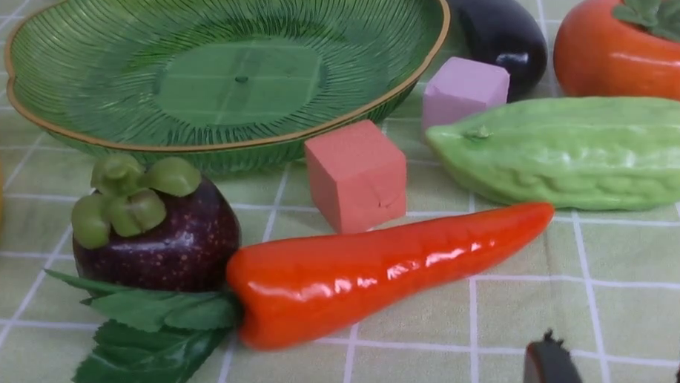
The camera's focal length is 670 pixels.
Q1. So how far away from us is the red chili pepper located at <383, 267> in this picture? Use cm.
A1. 26.0 centimeters.

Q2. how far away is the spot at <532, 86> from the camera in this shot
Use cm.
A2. 38.0 centimeters.

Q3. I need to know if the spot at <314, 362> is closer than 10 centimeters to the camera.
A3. Nope.

